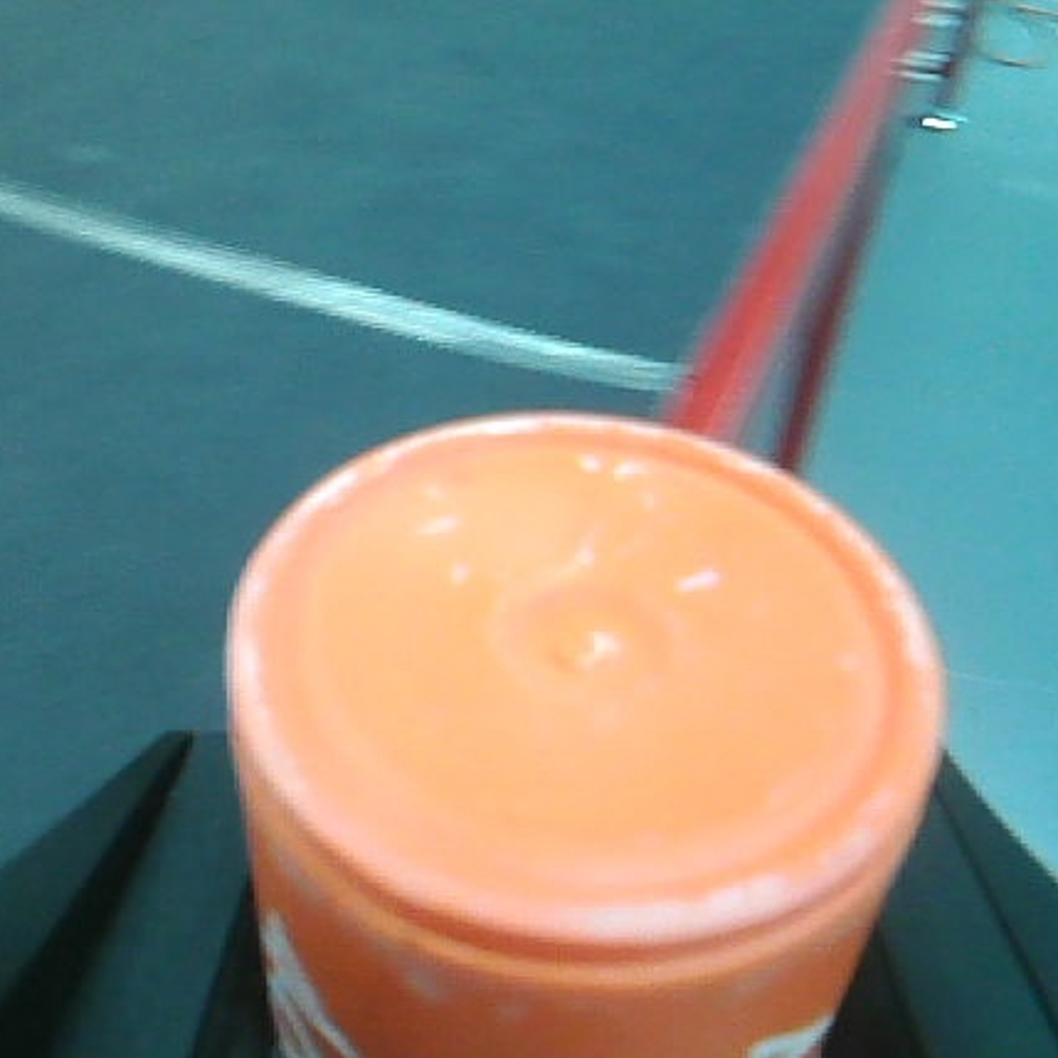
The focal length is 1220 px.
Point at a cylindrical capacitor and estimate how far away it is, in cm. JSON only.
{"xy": [585, 711], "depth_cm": 8.6}
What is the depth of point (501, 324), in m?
0.720
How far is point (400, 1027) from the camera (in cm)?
8.1
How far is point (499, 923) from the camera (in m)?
0.074
